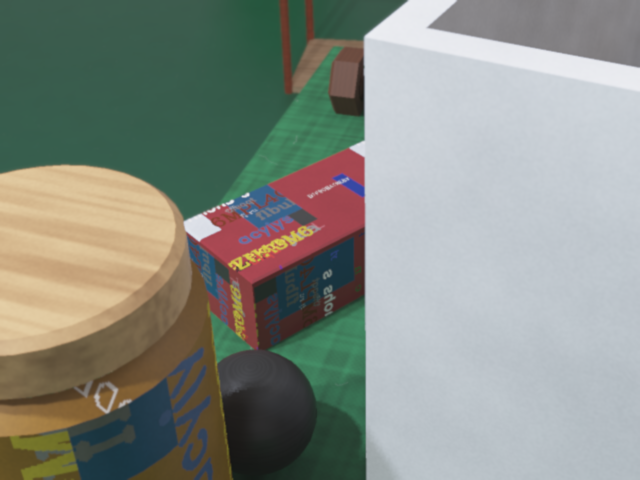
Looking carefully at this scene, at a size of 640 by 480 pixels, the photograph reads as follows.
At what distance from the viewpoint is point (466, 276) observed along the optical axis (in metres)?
0.186

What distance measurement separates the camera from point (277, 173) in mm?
454

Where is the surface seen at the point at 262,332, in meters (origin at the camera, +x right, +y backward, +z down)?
(-0.021, -0.345, 0.034)

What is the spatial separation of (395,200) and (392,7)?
2.067 meters

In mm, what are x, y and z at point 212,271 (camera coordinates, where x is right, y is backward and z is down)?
(-41, -352, 12)

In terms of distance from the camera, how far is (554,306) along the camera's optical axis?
0.179m

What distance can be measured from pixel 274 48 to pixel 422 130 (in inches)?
74.15

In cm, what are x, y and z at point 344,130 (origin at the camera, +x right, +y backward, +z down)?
(1.3, -48.6, -5.7)

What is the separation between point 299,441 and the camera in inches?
11.30

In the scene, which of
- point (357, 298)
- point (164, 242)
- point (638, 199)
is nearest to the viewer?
point (638, 199)

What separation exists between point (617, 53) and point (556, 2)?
0.104 meters

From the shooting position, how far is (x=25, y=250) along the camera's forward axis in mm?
191

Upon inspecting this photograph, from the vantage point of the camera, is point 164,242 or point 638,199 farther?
point 164,242

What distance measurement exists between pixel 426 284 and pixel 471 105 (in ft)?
0.144

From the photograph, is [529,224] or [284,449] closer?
[529,224]

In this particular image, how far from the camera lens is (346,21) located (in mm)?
2117

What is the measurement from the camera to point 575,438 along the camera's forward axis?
195mm

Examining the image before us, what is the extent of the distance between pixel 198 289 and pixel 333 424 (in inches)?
5.02

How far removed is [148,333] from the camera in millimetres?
184

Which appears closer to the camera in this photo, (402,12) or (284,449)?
(402,12)

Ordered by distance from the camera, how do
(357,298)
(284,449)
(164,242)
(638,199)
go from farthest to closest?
(357,298), (284,449), (164,242), (638,199)

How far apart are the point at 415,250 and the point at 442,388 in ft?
0.120

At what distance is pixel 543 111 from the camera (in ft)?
0.519
